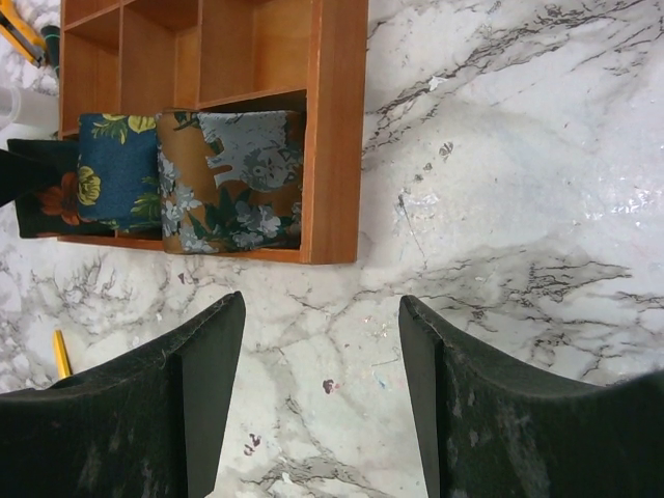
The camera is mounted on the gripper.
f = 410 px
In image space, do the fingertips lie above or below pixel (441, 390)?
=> Above
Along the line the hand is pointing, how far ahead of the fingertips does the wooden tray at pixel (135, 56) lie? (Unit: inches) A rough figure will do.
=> ~9 in
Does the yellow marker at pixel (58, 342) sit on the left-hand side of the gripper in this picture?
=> Yes
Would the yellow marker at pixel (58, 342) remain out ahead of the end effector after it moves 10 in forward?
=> No
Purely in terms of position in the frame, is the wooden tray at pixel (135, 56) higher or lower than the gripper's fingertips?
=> Higher
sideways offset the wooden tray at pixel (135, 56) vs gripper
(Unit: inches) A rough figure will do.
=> Left 5 in
